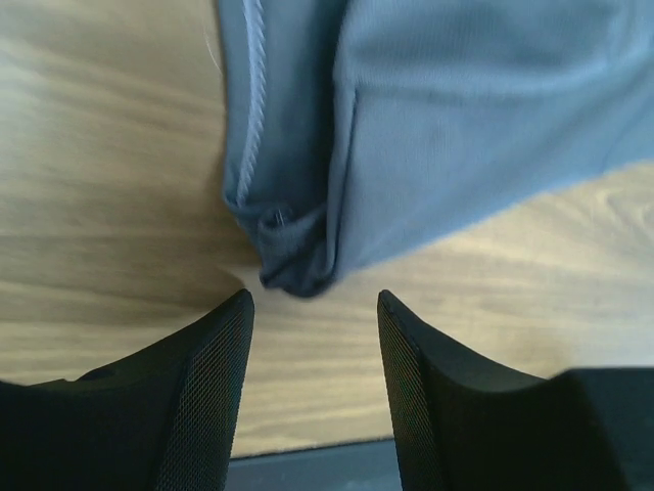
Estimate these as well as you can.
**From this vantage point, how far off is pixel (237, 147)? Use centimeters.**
~11.8 cm.

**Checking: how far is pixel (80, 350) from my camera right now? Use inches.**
~5.3 in.

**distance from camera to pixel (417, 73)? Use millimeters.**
~109 mm.

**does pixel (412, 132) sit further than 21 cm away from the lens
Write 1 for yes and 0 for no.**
0

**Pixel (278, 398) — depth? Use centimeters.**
~19.2 cm.

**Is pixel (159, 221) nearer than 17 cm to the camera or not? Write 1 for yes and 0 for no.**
1

